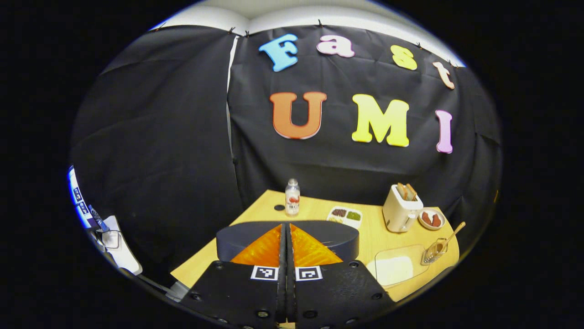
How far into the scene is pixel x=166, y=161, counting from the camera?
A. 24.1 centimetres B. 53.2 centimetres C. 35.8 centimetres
B.
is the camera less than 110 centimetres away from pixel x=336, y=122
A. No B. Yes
B.
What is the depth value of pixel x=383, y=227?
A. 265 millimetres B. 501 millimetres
B.
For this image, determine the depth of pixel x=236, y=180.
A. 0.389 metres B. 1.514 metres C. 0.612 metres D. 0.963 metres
D.
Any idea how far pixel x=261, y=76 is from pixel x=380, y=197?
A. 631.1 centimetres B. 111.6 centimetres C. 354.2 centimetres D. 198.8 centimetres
B.
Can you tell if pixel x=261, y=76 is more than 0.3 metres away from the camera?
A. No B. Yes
B.
